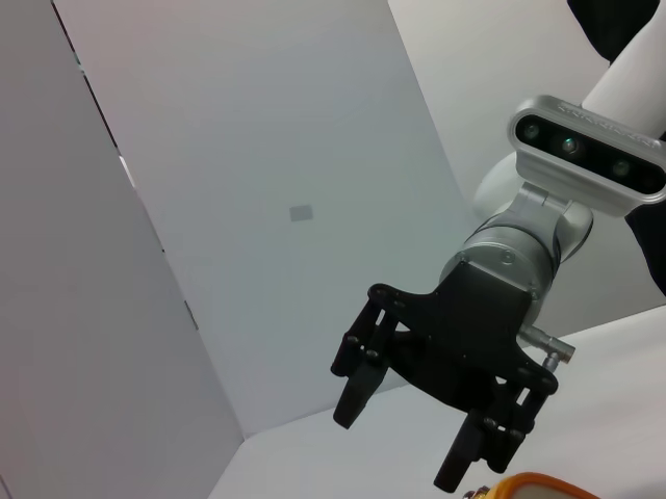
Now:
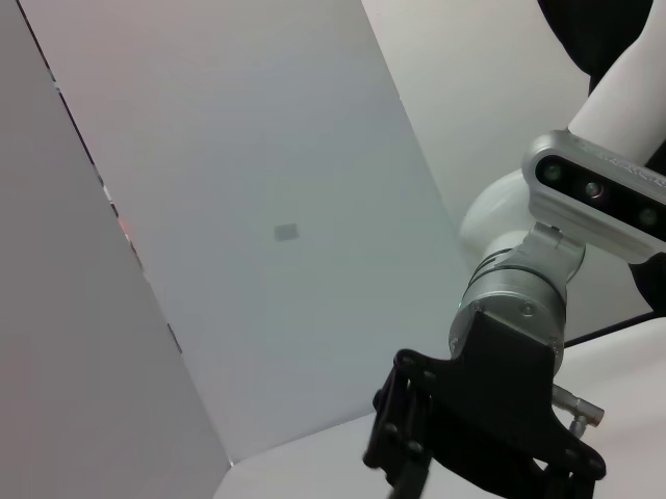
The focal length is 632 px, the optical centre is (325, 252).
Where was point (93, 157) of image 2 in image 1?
[116, 141]
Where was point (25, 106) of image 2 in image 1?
[52, 87]
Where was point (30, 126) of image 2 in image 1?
[57, 107]
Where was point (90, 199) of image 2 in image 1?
[113, 179]
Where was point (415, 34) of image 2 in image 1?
[436, 22]
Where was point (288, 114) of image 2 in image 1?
[307, 100]
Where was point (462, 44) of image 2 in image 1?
[483, 32]
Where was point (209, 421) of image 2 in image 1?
[224, 397]
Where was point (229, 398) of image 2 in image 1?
[244, 376]
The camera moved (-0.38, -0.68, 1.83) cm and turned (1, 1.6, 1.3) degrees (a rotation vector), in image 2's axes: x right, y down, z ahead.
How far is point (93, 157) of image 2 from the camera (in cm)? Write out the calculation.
In image 1: (116, 141)
Lens distortion: small
With the camera's turn undone = (116, 141) rotated by (-1, -1.6, -1.3) degrees = (94, 156)
Shift in x = 94 − 93 = 1 px, too small to triangulate
Depth ≈ 83.5 cm
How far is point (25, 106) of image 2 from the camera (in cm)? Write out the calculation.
In image 1: (52, 87)
Lens distortion: small
With the camera's turn undone = (52, 87) rotated by (-1, -1.6, -1.3) degrees = (28, 103)
Shift in x = 28 − 25 = 3 px, too small to triangulate
Depth ≈ 74.2 cm
